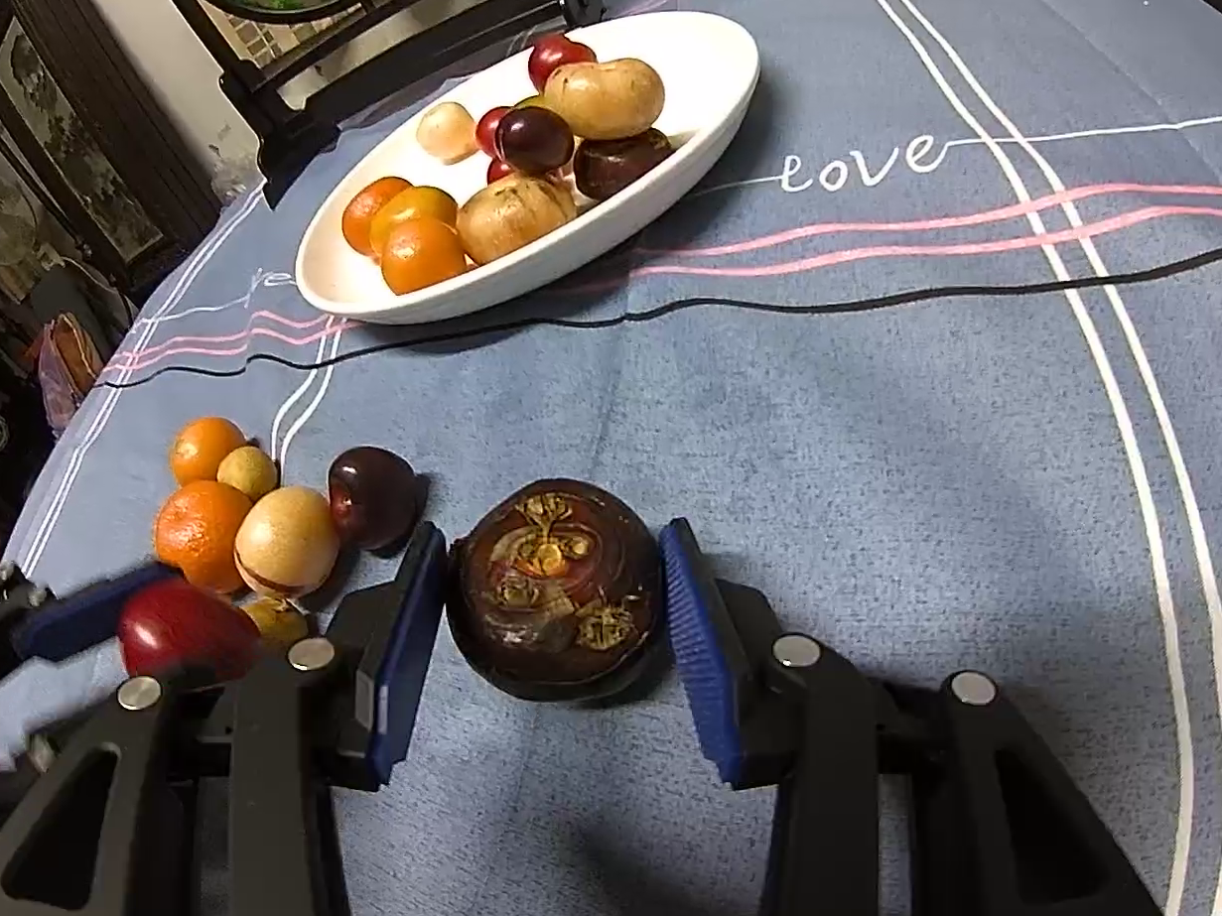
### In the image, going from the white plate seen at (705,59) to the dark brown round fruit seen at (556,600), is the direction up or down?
down

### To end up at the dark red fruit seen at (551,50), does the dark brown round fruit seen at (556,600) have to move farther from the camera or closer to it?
farther

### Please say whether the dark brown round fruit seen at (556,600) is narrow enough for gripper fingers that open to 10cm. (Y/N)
Y

